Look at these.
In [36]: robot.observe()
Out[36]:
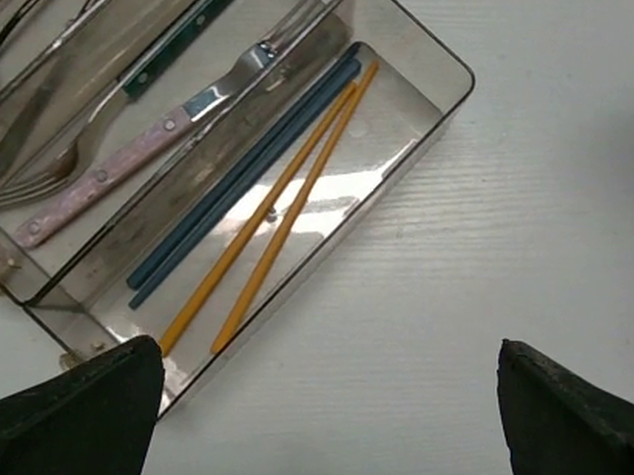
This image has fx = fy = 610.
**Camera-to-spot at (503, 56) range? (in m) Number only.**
0.358

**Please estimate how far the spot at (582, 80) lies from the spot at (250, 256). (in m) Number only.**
0.219

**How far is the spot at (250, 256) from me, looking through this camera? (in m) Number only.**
0.340

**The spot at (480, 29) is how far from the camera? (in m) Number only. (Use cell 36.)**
0.360

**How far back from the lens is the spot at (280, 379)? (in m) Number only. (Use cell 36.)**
0.331

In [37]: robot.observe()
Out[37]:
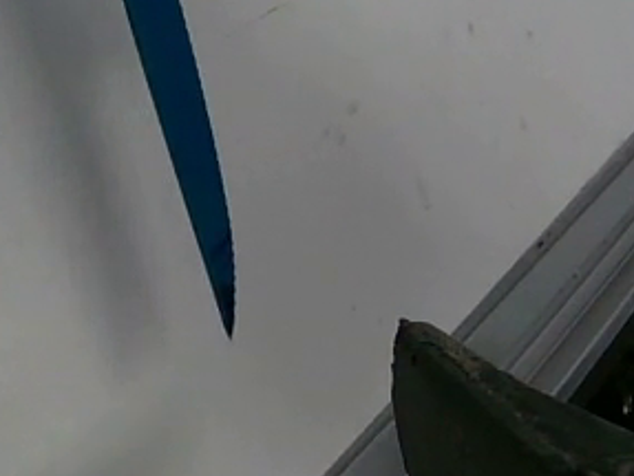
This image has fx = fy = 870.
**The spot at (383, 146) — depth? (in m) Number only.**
0.368

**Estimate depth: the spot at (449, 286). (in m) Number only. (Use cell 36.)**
0.338

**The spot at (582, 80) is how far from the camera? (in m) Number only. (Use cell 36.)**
0.355

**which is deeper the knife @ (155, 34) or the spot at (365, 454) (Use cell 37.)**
spot at (365, 454)

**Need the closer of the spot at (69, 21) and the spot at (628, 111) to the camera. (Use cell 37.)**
spot at (69, 21)

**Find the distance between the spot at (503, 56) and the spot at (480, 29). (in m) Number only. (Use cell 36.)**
0.021

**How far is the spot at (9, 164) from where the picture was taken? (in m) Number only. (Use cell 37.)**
0.246

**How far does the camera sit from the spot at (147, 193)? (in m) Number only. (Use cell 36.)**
0.343

